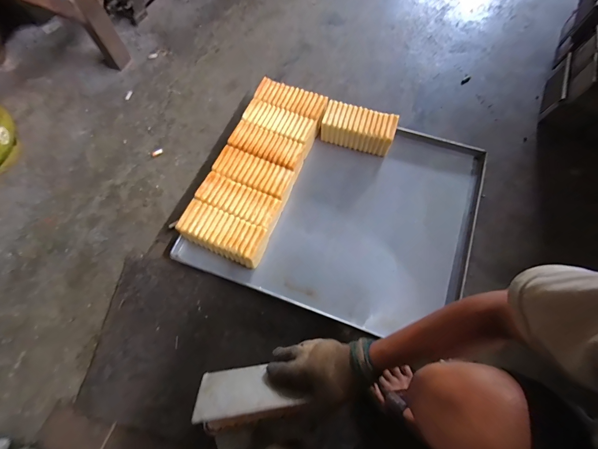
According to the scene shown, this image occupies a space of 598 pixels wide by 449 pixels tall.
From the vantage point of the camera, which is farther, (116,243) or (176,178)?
(176,178)

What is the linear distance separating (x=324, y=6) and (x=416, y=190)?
83.9cm

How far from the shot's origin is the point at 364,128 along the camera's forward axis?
0.750 meters

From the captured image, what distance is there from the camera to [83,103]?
2.880ft

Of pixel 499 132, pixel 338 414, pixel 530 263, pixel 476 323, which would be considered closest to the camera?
pixel 476 323

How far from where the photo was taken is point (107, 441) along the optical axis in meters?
0.558

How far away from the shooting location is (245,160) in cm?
70.6

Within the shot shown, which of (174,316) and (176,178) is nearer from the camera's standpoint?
(174,316)

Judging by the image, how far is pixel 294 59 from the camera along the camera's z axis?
0.943m

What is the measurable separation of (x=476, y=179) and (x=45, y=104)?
1256 mm

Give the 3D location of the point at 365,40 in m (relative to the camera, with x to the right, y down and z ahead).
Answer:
(0.235, -0.655, 1.022)

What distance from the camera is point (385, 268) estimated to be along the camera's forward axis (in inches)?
27.60

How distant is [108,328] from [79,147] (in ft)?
1.709

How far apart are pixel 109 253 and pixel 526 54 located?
1.397 meters

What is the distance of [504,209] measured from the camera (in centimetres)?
77.2

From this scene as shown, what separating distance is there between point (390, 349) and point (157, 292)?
0.522 metres

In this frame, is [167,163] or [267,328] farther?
[167,163]

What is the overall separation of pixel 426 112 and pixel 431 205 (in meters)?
0.330

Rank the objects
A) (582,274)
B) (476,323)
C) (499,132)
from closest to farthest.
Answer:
(582,274) → (476,323) → (499,132)

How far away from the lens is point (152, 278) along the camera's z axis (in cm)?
67.7

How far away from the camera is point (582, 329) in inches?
9.05

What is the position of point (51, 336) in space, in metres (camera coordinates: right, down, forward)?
(-0.549, 0.248, 0.637)

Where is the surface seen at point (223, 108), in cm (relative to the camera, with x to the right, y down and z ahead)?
(-22.7, -34.8, 86.2)
